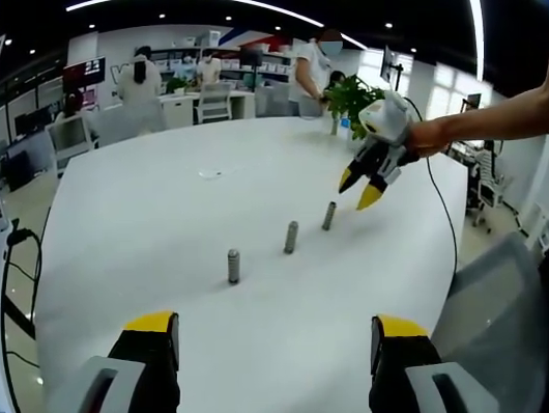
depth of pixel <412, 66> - 4.034 meters
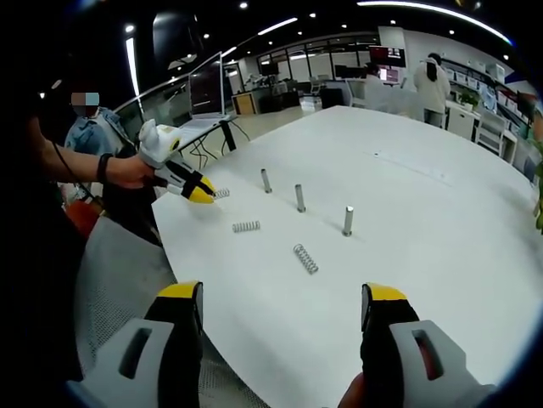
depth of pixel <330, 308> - 0.200 meters
